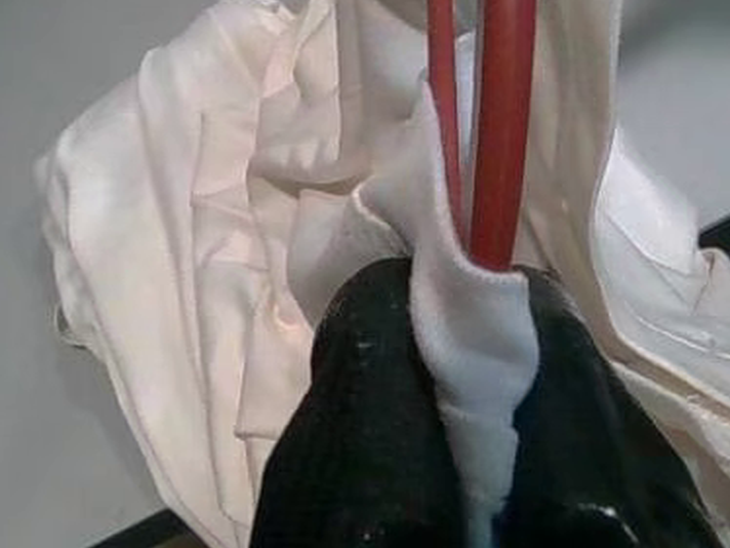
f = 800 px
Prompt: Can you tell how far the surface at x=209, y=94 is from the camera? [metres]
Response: 0.37 metres

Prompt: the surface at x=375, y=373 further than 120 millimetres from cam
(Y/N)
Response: N

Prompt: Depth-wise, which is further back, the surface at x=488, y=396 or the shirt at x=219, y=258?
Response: the shirt at x=219, y=258

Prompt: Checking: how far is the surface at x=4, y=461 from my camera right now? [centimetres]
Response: 32 centimetres

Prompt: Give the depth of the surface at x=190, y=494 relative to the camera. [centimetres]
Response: 27 centimetres

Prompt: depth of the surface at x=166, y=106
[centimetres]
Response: 37 centimetres

